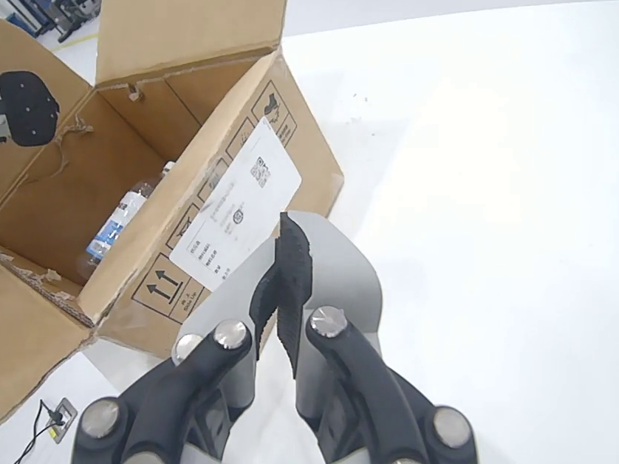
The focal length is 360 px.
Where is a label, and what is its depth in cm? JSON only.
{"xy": [258, 185], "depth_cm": 27.7}
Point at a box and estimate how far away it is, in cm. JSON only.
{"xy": [157, 71], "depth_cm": 34.6}
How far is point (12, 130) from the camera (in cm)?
27.5
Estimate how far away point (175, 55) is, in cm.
33.3
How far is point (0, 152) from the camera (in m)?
0.370
